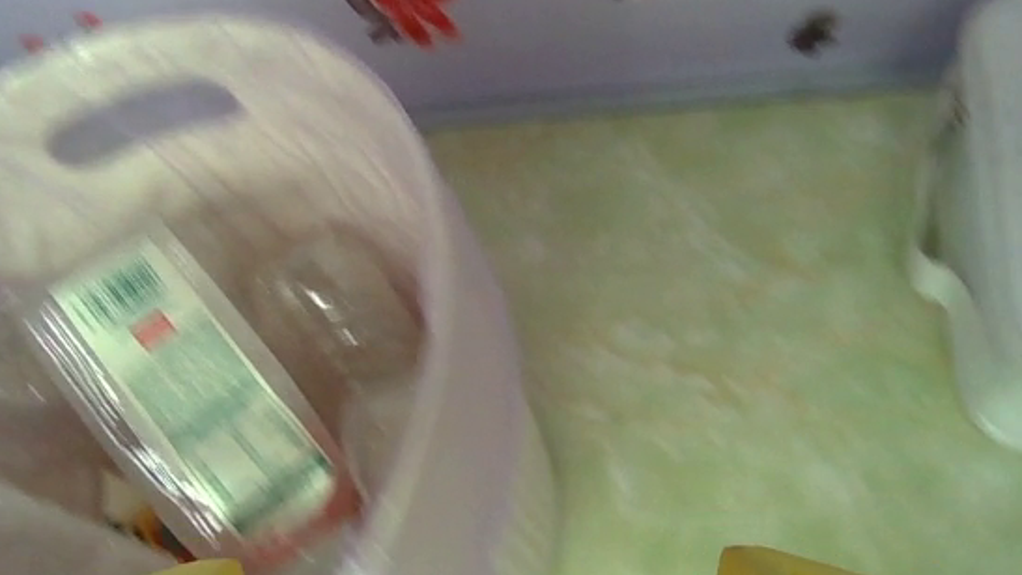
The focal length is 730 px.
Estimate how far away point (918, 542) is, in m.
0.389
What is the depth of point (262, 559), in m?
0.260
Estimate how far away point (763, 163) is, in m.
0.508
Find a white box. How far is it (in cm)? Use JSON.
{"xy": [987, 217], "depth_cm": 36.3}
